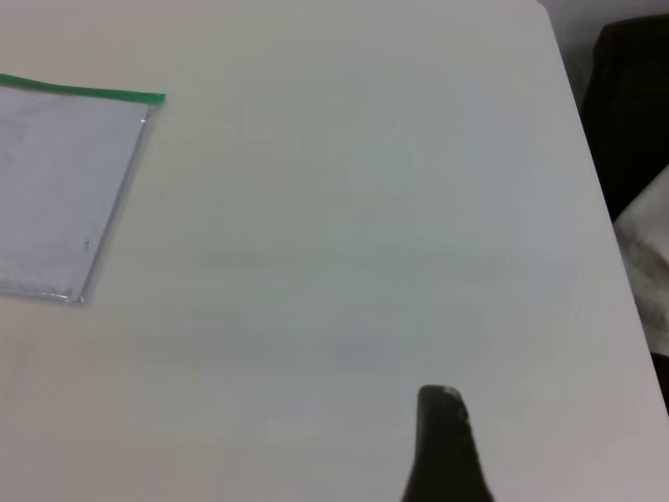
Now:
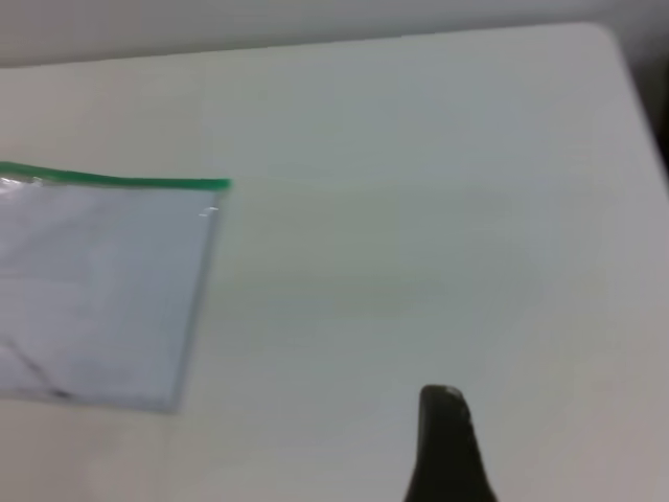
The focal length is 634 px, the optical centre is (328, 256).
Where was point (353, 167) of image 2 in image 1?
[294, 97]
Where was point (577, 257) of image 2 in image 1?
[501, 192]
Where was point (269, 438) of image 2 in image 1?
[187, 336]
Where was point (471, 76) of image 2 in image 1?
[413, 29]
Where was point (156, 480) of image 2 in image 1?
[62, 370]
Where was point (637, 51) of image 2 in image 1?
[565, 34]
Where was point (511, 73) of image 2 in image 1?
[451, 31]
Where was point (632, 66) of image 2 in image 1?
[561, 49]
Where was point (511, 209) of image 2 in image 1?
[443, 146]
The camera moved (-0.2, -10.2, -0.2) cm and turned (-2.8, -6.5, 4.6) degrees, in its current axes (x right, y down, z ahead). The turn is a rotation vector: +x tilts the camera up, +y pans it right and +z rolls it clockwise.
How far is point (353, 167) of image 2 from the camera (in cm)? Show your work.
Same point in image 1: (294, 97)
Lens distortion: small
Corrected for the turn = (294, 97) rotated by (2.8, 6.5, -4.6) degrees = (352, 64)
Disparity in y = 64 - 167 = -103 px
Pixels from centre = 64 - 256 = -192 px
Depth = (focal length × move down - pixels from centre × move ahead) / disparity = (634 × (-10.2) - (-192) × (-0.2)) / (-103) = (-6466.8 - 38.4) / (-103) = -6505.2 / (-103) = 63.2 cm
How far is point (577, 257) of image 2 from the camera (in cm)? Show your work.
Same point in image 1: (501, 192)
Lens distortion: small
Corrected for the turn = (501, 192) rotated by (2.8, 6.5, -4.6) degrees = (575, 140)
Disparity in y = 140 - 257 = -117 px
Pixels from centre = 140 - 256 = -116 px
Depth = (focal length × move down - pixels from centre × move ahead) / disparity = (634 × (-10.2) - (-116) × (-0.2)) / (-117) = (-6466.8 - 23.2) / (-117) = -6490 / (-117) = 55.5 cm
